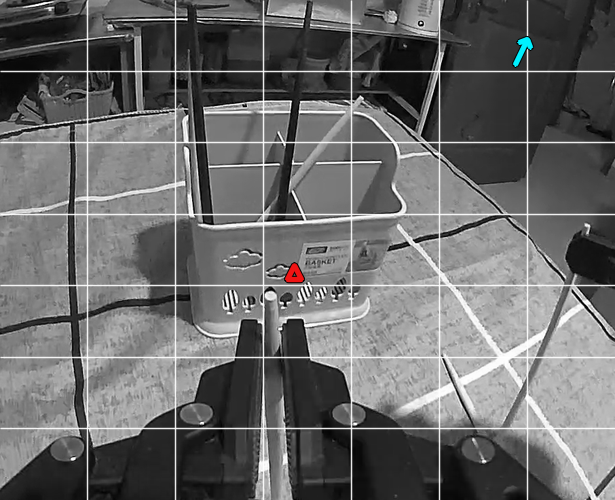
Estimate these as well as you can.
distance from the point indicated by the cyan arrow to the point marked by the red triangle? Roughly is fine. roughly 1.75 metres
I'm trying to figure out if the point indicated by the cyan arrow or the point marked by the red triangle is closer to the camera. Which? The point marked by the red triangle is in front.
